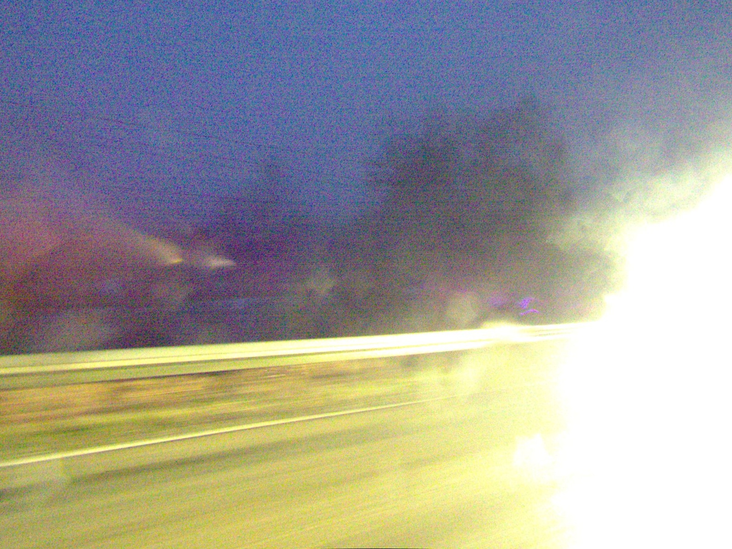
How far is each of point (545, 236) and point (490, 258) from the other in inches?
445

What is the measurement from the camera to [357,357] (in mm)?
6982

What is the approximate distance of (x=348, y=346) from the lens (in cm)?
622

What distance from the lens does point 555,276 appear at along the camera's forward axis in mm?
33524

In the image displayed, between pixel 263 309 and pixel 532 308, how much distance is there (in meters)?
25.0

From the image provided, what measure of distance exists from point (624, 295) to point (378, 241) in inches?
953

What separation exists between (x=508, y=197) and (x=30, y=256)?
3068cm

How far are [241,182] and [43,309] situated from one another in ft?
35.9

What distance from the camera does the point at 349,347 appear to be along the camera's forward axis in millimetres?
6307

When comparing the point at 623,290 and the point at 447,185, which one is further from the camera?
the point at 447,185

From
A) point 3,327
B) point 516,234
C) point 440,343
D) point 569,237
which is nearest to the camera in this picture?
point 440,343

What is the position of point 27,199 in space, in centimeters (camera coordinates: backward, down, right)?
(-1885, -293, -1376)

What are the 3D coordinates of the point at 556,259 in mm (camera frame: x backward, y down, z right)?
(-32919, -1107, 14112)

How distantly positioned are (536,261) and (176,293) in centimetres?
2587

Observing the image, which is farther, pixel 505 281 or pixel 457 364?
pixel 505 281

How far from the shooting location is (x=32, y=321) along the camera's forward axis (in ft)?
62.0

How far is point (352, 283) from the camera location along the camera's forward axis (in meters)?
27.6

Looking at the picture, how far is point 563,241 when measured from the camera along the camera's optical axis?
32523 mm

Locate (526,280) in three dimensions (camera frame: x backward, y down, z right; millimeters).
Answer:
(-35469, 421, 12827)

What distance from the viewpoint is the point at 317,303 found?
24.1 meters

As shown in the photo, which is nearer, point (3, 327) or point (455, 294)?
point (3, 327)

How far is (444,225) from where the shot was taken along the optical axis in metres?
32.6

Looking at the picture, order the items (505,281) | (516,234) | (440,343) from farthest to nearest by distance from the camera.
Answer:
(505,281) > (516,234) > (440,343)
